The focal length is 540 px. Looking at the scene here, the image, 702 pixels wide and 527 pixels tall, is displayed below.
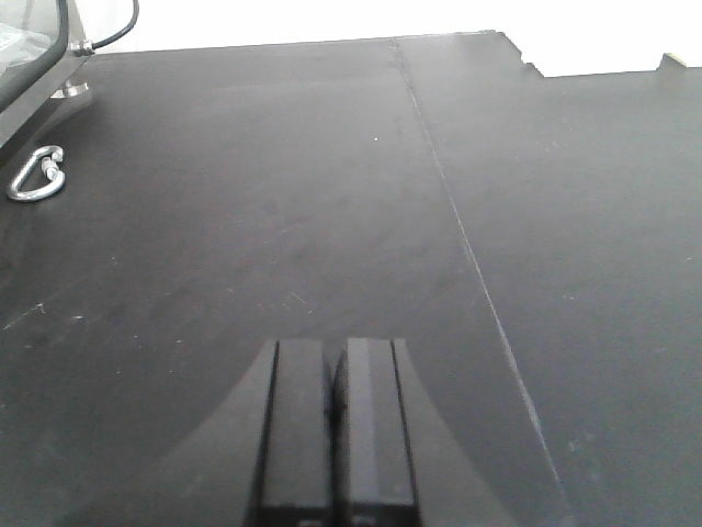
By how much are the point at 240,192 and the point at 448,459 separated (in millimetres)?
389

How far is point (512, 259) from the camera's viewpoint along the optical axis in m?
0.359

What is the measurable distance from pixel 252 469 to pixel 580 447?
0.727 feet

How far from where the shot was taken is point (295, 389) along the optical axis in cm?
9.5

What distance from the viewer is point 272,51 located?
0.757m

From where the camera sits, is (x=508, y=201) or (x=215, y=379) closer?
(x=215, y=379)

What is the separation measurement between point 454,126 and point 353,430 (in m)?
0.479

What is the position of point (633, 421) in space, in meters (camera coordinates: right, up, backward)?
(0.139, -0.086, -0.258)

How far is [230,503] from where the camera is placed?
6.7 cm

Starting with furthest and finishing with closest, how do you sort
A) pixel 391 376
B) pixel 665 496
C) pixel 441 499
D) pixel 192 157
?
pixel 192 157 > pixel 665 496 > pixel 391 376 > pixel 441 499

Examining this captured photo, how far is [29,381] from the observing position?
292 mm

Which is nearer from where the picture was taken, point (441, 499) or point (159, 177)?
point (441, 499)

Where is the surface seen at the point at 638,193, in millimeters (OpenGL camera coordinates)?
(228, 34, -414)

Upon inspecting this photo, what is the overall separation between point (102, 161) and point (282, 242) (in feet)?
0.731

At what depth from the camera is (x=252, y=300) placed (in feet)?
1.108

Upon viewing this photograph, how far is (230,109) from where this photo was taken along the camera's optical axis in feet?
1.945

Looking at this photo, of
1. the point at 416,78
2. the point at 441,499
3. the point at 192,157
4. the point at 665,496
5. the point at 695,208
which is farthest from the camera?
the point at 416,78

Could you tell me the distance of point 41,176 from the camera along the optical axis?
477 mm

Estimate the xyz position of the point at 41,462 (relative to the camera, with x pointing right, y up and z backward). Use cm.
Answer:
(-13.7, -10.3, -25.2)

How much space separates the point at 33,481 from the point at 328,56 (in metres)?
0.609

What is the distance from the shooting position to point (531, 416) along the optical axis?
0.262m

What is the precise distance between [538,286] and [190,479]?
0.987ft
